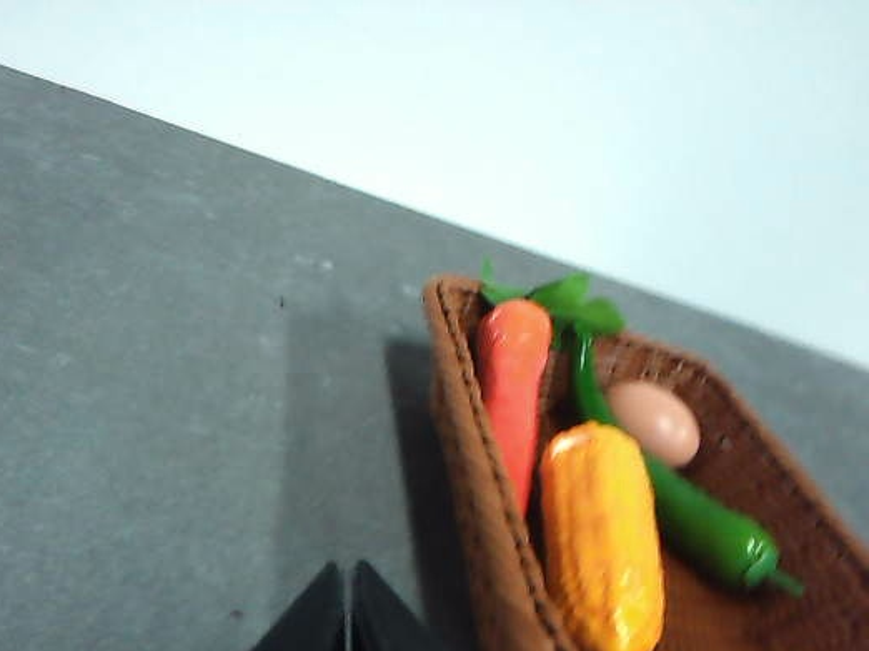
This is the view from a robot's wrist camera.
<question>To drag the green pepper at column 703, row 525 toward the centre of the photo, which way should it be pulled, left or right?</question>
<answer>Left</answer>
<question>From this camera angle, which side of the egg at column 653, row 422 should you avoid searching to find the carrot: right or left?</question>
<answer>Right</answer>
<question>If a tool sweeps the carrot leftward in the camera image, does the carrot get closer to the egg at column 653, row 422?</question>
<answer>No</answer>
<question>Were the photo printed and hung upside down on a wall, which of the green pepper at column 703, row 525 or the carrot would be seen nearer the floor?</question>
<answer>The carrot</answer>
